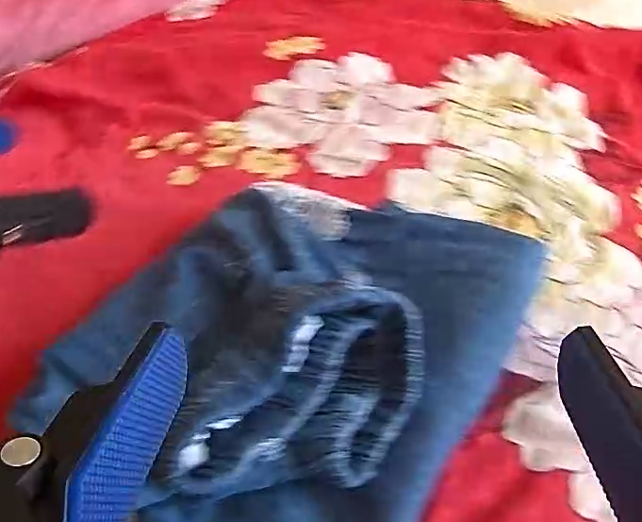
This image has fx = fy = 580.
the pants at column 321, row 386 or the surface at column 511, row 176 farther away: The surface at column 511, row 176
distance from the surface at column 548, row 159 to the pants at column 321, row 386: 26.3 cm
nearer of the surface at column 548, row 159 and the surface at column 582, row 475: The surface at column 582, row 475
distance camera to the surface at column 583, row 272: 31.2 cm
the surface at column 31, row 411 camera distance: 23.0 cm
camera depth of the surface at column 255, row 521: 22.5 cm
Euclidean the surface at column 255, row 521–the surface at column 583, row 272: 22.4 cm
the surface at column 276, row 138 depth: 43.4 cm
